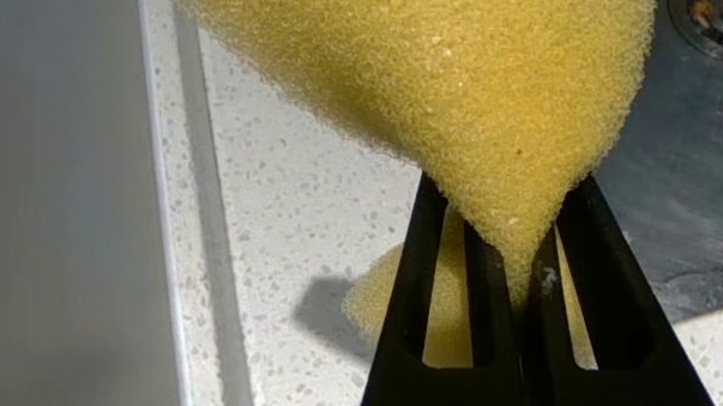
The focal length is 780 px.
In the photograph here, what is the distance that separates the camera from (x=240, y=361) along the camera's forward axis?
0.337 m

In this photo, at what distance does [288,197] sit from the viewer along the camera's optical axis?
0.376 metres

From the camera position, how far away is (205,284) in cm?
31.9

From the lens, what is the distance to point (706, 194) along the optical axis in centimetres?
45.3

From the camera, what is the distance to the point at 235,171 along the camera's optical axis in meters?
0.386

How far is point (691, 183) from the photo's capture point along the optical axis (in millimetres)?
458

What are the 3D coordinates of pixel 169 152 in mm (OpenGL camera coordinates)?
(-82, 22, -346)

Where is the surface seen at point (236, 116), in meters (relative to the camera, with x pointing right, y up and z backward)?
(-0.061, 0.044, -0.398)

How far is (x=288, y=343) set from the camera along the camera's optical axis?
347 millimetres

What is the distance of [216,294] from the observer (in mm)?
326

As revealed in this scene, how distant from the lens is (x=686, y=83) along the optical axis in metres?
0.488
